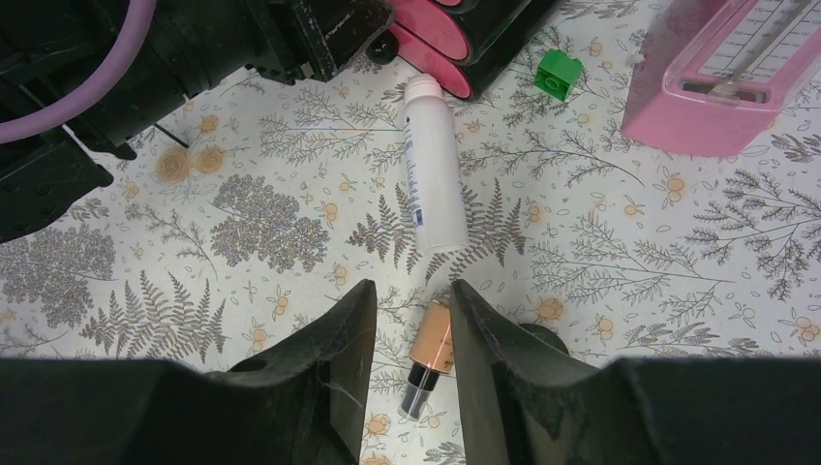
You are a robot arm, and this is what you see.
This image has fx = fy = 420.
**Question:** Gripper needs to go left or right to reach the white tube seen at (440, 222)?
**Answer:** right

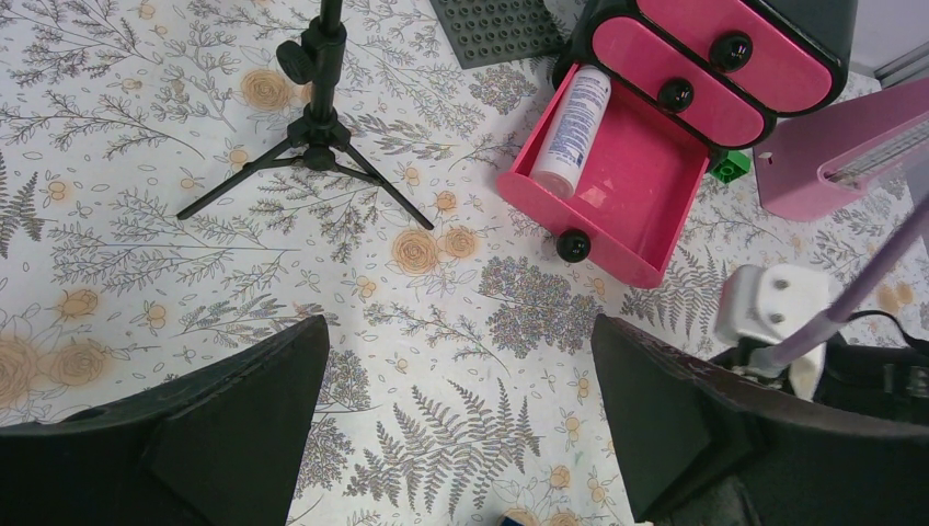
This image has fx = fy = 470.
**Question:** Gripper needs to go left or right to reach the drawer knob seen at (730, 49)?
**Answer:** right

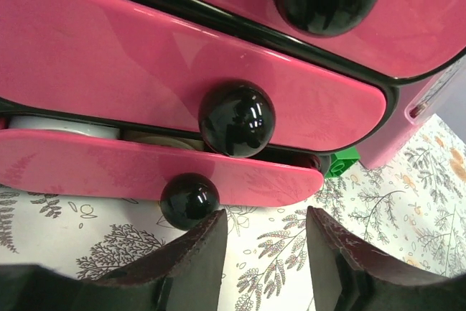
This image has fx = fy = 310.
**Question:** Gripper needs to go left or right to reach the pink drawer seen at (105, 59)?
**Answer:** left

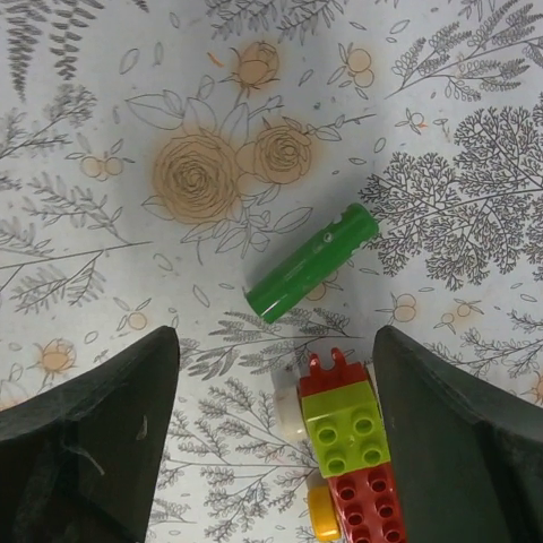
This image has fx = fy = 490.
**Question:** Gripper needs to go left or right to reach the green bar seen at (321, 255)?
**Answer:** right

